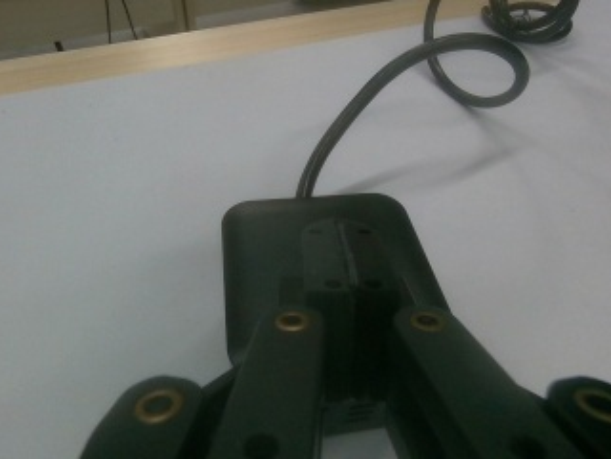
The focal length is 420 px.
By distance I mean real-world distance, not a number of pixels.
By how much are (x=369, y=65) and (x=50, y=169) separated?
228 millimetres

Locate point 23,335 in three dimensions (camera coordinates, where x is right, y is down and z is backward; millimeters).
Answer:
(-113, 42, -162)

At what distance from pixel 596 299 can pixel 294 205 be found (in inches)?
6.20

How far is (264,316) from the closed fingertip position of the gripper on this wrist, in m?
0.04

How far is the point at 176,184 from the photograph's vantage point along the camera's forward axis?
22.1cm

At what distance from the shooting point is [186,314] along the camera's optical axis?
0.17m

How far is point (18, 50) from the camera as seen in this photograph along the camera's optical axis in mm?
1151

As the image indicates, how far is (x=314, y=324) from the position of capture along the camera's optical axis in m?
0.07

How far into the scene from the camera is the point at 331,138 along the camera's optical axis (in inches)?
7.63

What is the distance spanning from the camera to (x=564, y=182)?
24.1cm

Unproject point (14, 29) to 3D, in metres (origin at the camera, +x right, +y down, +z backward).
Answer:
(-0.801, -0.549, -1.112)

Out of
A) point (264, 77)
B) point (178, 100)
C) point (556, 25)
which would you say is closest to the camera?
point (178, 100)

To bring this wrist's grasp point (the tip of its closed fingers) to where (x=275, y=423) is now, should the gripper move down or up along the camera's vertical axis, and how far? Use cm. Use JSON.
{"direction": "down", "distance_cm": 1.7}

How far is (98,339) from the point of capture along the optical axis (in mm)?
163

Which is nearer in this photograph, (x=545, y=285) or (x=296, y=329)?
(x=296, y=329)

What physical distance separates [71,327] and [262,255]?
0.374 ft

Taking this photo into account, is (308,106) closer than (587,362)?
No

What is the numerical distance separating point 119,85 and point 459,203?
0.23 meters

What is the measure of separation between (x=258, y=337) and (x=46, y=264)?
0.16 m

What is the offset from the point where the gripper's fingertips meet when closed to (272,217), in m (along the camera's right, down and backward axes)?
(-0.016, -0.011, 0.000)

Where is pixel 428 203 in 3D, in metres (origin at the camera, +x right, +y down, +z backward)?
(0.066, -0.014, -0.223)

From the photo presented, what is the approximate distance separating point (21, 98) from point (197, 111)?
116 millimetres

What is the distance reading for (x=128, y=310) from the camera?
6.75 inches

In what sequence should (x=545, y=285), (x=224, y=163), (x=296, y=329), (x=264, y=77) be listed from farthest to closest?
(x=264, y=77), (x=224, y=163), (x=545, y=285), (x=296, y=329)

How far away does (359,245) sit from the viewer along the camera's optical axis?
0.304ft

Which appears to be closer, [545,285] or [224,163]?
[545,285]

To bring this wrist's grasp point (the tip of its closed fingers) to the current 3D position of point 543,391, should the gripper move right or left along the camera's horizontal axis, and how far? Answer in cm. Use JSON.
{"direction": "right", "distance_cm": 8.4}
